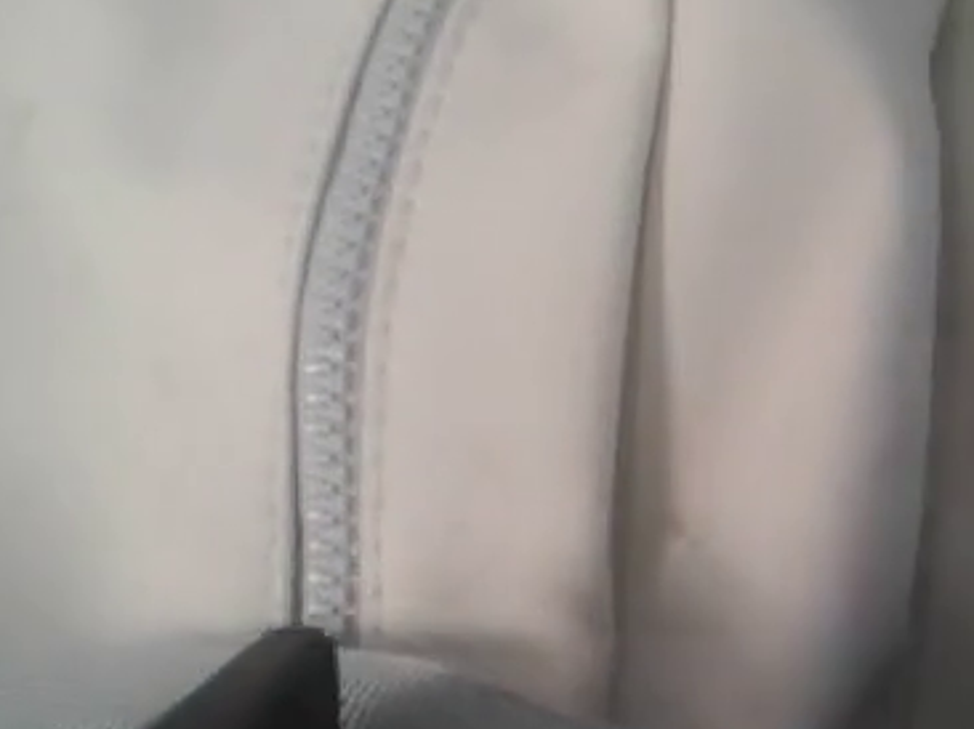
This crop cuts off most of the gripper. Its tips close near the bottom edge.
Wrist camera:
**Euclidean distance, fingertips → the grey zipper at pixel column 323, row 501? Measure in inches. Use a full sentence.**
The distance separating the grey zipper at pixel column 323, row 501 from the fingertips is 1.8 in.

